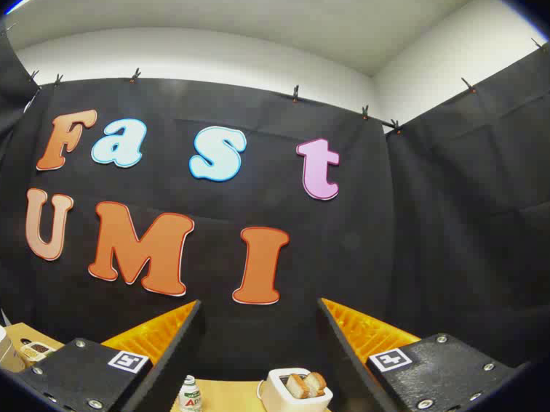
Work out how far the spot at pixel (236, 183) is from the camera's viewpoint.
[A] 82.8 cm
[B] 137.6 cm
[A] 82.8 cm
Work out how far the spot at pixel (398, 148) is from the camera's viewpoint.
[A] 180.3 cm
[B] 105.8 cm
[B] 105.8 cm
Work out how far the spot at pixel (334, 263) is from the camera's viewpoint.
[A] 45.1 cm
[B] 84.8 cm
[B] 84.8 cm
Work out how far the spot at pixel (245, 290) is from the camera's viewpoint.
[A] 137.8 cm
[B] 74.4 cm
[B] 74.4 cm
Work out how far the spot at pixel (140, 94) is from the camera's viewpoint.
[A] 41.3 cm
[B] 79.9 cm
[B] 79.9 cm
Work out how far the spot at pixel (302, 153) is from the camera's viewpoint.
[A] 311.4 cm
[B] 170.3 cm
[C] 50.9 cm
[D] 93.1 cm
[D] 93.1 cm
